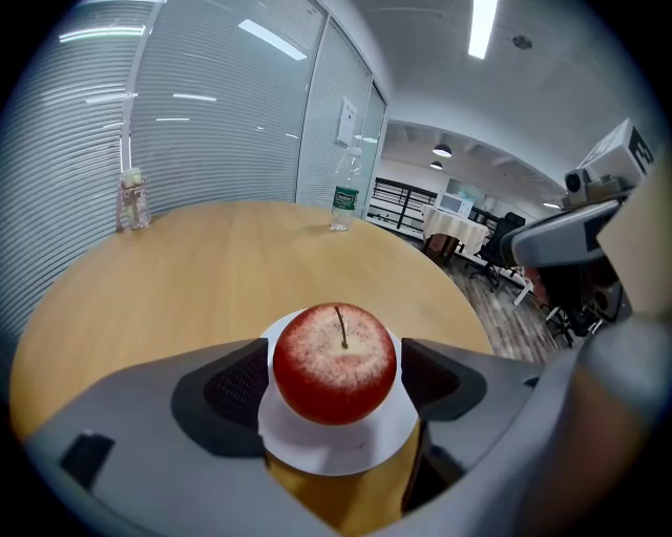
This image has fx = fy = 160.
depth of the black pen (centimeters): No black pen visible.
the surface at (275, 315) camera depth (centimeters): 16.9
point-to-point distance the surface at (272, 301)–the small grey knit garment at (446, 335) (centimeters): Can't see any small grey knit garment.
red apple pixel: (334, 362)
